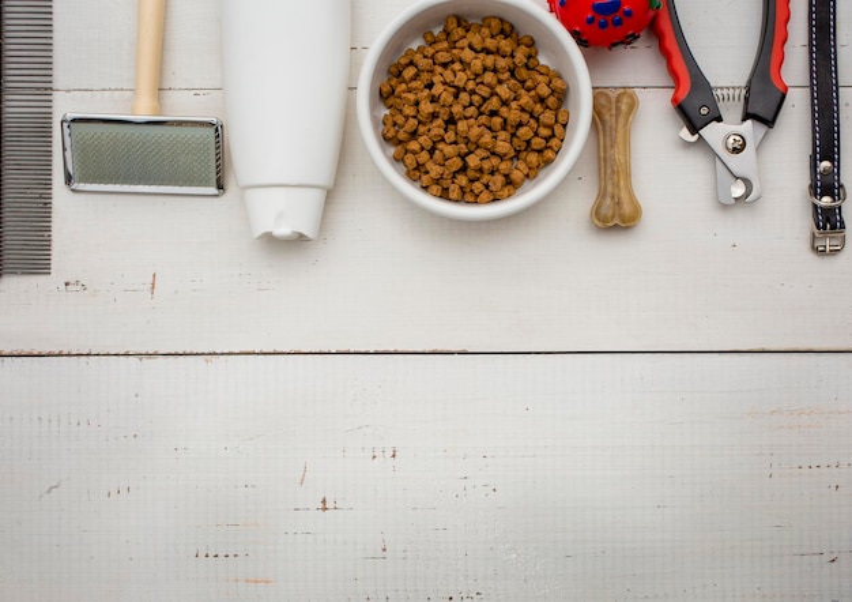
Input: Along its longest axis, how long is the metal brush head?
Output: 9.0cm.
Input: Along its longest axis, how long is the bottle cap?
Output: 4.1cm.
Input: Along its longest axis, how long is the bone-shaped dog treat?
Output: 7.8cm.
